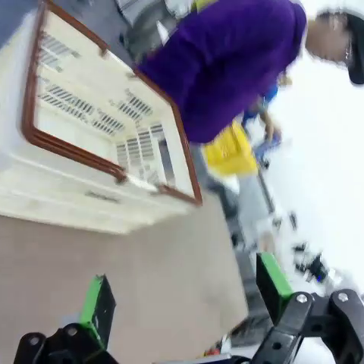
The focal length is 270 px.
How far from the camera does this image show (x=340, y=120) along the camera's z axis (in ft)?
13.80

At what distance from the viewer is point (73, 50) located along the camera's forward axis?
0.40 metres

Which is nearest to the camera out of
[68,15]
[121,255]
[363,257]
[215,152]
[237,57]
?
[68,15]

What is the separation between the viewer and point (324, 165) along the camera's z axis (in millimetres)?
4260

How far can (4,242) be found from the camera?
1.083ft

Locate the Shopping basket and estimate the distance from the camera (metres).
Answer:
(80,152), 0.265 metres

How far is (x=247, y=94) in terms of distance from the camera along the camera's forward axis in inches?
32.11

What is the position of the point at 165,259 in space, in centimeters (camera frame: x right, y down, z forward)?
(-4.3, 20.4, 70.0)

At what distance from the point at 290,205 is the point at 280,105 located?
1.88 meters

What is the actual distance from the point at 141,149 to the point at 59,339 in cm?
56.3

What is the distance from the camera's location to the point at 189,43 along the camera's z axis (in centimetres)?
70.0

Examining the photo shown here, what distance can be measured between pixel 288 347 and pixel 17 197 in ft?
1.16

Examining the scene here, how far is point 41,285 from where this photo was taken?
14.11 inches

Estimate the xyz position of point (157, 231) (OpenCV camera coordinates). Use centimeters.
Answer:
(-6.5, 13.1, 71.3)

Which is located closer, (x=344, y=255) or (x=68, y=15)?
(x=68, y=15)

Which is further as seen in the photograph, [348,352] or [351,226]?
[351,226]

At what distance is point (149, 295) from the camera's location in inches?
22.95

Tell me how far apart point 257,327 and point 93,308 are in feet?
9.68
